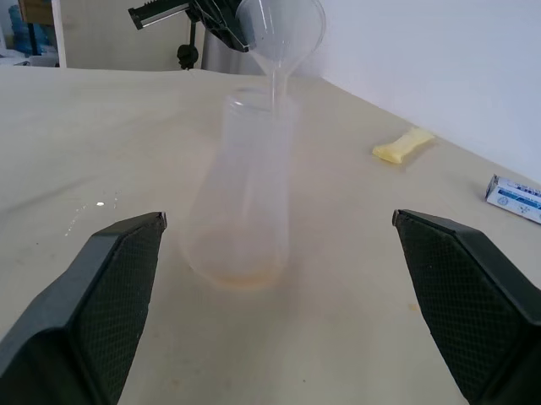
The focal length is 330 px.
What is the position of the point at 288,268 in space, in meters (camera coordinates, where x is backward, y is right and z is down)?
(-0.272, 0.018, 0.055)

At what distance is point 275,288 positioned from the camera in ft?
0.822

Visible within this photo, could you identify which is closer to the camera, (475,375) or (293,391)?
(475,375)

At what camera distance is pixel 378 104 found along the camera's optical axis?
31.41 inches

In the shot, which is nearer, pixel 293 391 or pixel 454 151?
pixel 293 391

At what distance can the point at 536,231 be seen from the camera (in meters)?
0.425

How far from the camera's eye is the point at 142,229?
84mm

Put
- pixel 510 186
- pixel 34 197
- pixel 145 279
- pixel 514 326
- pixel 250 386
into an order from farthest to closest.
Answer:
pixel 510 186
pixel 34 197
pixel 250 386
pixel 145 279
pixel 514 326

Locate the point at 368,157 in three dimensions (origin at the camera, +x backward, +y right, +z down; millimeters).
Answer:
(-509, 157, -68)

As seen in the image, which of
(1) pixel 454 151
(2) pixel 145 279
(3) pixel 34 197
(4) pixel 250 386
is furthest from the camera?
(1) pixel 454 151

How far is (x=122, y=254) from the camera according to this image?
0.071 metres

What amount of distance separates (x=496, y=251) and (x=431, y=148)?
609mm

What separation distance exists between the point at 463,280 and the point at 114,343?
0.238ft

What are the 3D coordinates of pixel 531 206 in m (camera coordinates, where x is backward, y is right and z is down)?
(-0.446, 0.360, 0.007)

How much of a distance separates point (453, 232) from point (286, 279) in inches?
7.70

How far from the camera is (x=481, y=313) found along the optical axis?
6.4 centimetres

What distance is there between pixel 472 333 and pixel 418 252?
0.084 feet

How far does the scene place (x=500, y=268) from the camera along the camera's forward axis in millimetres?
65

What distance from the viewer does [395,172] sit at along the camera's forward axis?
485 mm

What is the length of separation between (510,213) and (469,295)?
0.487m

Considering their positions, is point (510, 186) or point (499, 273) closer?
point (499, 273)

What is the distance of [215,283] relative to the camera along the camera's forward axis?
0.243 m

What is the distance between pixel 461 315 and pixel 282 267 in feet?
0.676
